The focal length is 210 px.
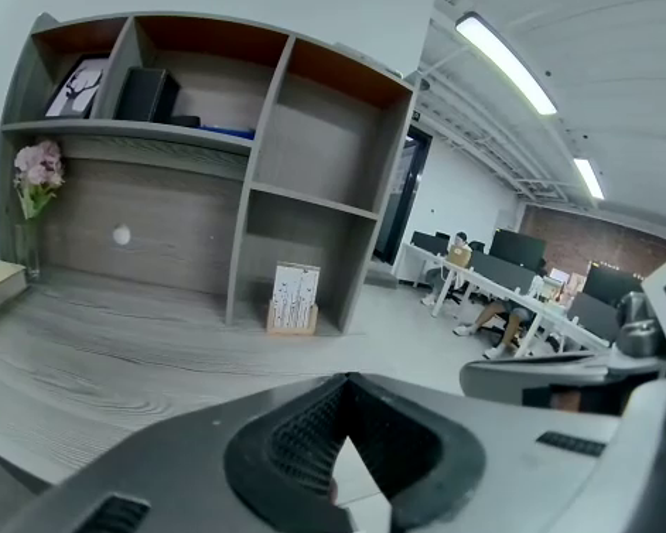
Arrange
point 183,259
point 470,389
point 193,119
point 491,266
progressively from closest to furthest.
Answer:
point 470,389
point 193,119
point 183,259
point 491,266

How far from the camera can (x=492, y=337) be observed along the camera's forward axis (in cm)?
236.0

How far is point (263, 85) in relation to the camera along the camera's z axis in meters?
0.375

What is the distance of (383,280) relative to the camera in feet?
10.878

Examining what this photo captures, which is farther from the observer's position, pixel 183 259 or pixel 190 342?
pixel 183 259

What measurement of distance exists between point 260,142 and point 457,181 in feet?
13.441

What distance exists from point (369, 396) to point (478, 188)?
4692mm

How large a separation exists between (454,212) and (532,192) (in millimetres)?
2124

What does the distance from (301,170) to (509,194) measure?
17.225 ft

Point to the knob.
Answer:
[122, 235]

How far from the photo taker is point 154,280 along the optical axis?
440 mm

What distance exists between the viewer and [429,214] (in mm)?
3448

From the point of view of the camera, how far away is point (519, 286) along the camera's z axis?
5.324 feet

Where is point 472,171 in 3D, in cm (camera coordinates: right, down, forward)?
(260.8, -180.2, 339.1)

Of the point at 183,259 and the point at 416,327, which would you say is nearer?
the point at 183,259

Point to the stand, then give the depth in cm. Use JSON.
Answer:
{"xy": [293, 331], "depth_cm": 43.5}

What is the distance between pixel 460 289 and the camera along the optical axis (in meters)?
3.098

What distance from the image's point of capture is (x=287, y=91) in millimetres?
388

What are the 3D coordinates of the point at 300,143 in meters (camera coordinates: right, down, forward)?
(-0.073, -0.273, 0.437)
